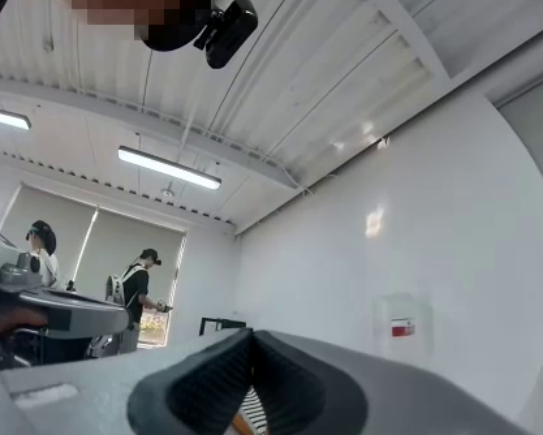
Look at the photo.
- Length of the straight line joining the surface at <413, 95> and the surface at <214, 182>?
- 7.2 feet
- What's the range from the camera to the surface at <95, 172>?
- 8.4 feet
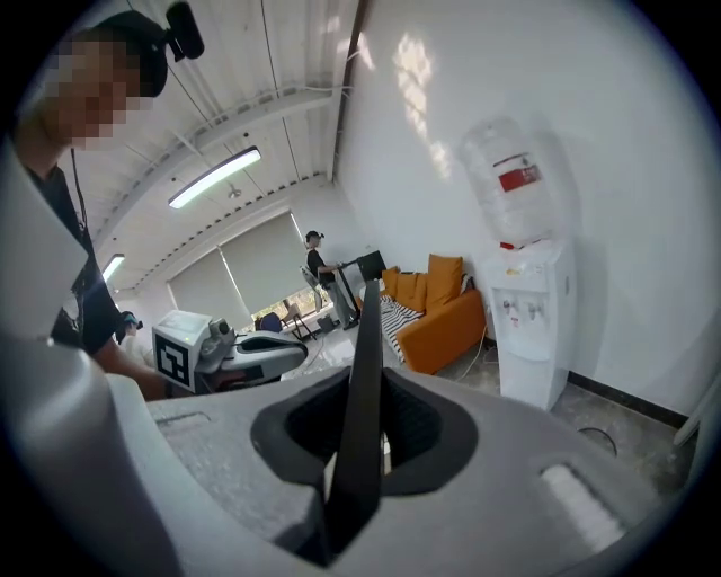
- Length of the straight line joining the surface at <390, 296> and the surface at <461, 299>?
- 3.8 feet
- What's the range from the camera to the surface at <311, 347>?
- 9.3 feet
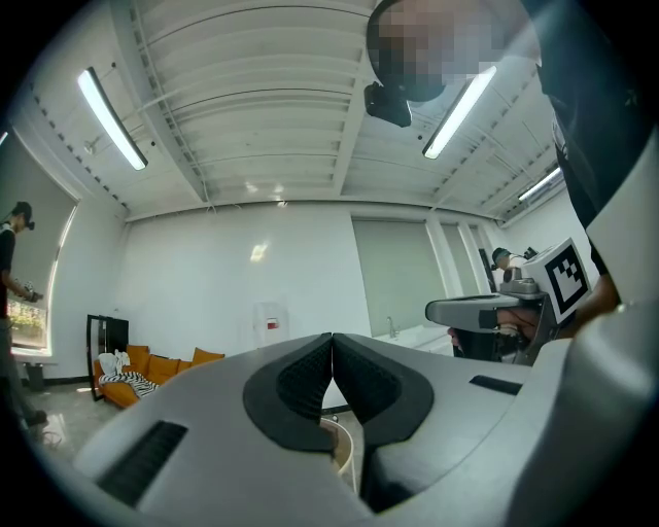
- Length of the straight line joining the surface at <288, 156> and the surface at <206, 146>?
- 3.2 feet
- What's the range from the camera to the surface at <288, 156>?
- 5.4 feet
